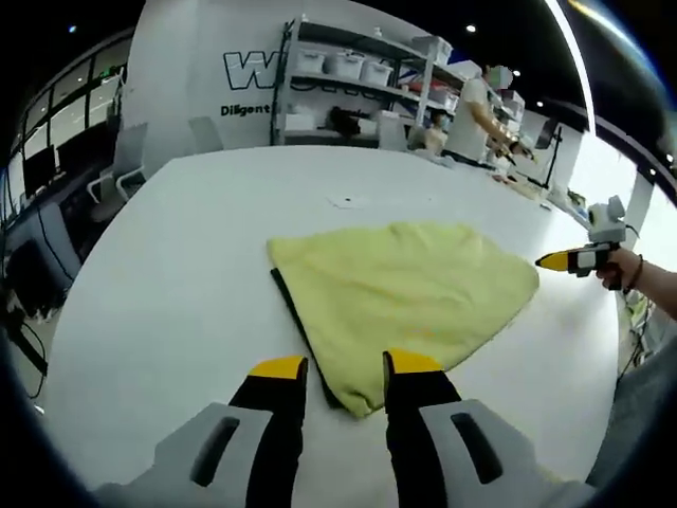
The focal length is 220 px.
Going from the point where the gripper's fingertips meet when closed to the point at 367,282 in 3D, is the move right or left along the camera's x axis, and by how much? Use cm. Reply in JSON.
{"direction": "right", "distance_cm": 2.7}

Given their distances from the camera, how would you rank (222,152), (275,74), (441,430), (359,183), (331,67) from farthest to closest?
1. (275,74)
2. (331,67)
3. (222,152)
4. (359,183)
5. (441,430)

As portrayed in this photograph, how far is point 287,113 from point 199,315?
2.058 meters

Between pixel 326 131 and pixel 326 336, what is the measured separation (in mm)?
2014

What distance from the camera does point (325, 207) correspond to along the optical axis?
0.371m

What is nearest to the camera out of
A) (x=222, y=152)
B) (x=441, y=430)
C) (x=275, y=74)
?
(x=441, y=430)

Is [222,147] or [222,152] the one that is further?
[222,147]

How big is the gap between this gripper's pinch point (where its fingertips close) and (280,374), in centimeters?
4.6

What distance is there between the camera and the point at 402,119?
2.281 meters

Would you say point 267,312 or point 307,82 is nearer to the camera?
point 267,312

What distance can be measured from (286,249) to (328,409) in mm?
181

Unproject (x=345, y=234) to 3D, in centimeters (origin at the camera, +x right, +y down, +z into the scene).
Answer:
(0.3, -2.5, 30.1)

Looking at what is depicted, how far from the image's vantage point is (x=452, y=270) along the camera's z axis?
26.2cm

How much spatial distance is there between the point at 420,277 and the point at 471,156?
1497mm

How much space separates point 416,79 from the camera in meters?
2.262

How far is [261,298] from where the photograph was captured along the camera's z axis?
0.197 metres

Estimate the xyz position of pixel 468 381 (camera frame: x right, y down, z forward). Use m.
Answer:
(0.105, 0.108, 0.144)

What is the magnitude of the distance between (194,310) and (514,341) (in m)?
0.328

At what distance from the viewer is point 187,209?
32.2cm

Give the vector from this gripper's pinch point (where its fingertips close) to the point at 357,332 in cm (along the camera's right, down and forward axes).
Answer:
(1.4, 1.5, 5.3)

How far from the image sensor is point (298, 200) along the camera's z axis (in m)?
0.382

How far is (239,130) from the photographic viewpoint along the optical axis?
6.380 feet

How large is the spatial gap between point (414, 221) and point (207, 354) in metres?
0.351

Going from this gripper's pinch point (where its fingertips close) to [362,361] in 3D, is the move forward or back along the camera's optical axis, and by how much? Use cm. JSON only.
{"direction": "forward", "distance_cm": 3.1}

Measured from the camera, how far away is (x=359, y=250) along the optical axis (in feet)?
0.899

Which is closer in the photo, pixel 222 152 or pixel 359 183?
pixel 359 183

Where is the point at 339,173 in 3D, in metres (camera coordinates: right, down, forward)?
(-0.011, -0.207, 0.554)
